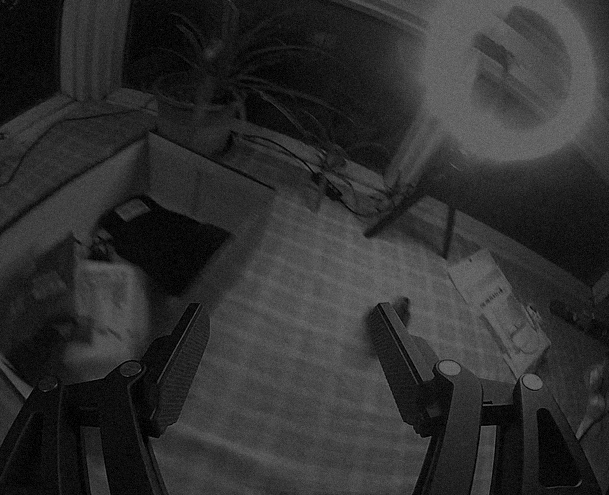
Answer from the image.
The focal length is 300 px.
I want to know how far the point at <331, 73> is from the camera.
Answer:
About 0.479 m.
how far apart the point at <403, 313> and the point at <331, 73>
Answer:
About 0.417 m.
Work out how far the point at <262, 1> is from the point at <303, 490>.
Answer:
About 0.682 m.
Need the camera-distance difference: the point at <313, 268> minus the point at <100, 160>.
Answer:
About 0.139 m.
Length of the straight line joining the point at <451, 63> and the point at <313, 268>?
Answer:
About 0.325 m.
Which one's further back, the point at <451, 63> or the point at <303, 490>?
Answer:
The point at <451, 63>.
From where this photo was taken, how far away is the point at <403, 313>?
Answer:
About 0.367 m.
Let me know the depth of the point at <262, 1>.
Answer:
About 0.399 m.
